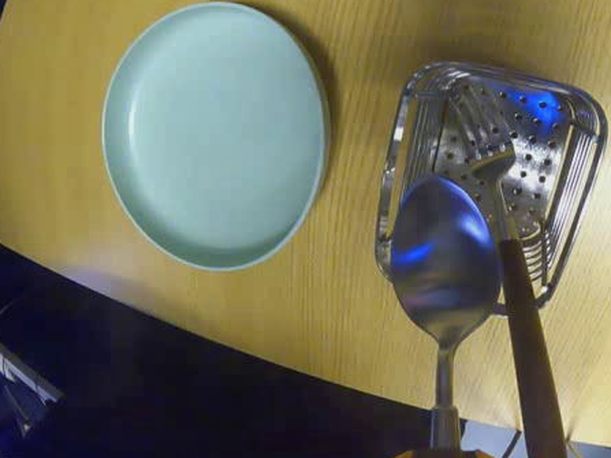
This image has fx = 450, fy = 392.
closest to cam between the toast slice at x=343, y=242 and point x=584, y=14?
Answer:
not in frame
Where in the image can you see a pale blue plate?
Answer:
x=215, y=133
